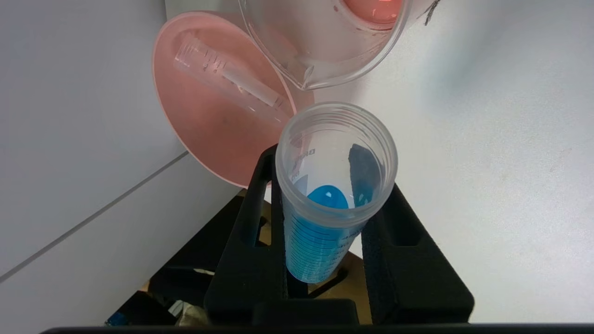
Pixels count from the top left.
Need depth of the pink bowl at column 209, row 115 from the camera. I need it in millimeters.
305 millimeters

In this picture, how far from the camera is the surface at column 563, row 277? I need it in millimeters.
249 millimeters

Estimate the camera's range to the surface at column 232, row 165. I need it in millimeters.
294 millimeters

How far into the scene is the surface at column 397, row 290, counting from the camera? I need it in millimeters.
66 millimeters

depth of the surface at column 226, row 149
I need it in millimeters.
304 millimeters

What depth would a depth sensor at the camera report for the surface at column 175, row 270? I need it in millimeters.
979 millimeters

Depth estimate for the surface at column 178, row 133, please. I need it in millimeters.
287 millimeters

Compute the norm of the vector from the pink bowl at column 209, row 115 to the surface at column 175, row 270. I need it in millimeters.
839 millimeters

